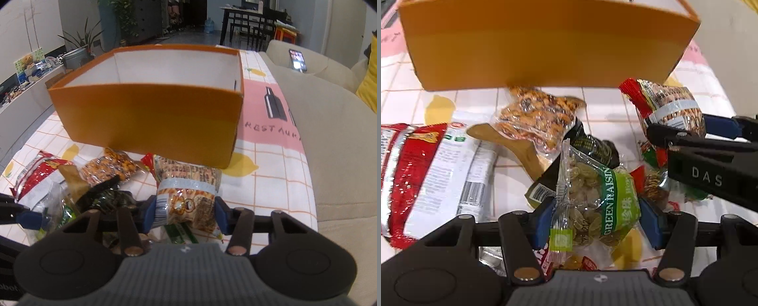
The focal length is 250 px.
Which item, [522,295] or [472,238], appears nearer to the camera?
[522,295]

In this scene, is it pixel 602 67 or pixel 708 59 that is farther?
pixel 708 59

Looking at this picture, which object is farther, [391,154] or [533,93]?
[533,93]

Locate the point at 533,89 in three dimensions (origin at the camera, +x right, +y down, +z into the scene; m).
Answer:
(-0.038, -0.065, 0.250)

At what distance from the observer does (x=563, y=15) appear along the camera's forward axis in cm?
18.7

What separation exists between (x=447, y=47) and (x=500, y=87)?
0.077m

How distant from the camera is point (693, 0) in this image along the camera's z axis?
515 millimetres

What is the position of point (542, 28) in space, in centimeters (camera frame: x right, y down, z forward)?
(-2.6, -10.9, 19.7)

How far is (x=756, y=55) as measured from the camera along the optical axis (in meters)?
0.433

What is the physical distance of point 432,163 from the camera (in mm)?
186

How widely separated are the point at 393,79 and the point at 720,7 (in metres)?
0.810

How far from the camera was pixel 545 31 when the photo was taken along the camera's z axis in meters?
0.200

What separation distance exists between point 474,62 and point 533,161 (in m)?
0.116

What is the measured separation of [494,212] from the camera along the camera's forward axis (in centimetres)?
19.9

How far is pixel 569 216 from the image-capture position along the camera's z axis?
0.131 m

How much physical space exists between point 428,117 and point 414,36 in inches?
3.42

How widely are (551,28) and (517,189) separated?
0.471 ft

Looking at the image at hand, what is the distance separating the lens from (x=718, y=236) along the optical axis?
0.276 ft

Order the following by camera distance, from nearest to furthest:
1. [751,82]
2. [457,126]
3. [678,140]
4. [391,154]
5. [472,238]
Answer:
1. [472,238]
2. [678,140]
3. [391,154]
4. [457,126]
5. [751,82]

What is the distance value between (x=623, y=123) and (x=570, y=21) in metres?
0.124

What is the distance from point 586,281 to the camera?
5.9 cm

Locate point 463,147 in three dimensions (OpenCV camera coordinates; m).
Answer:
(-0.093, -0.004, 0.204)

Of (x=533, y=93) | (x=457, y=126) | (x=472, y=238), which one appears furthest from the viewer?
(x=533, y=93)
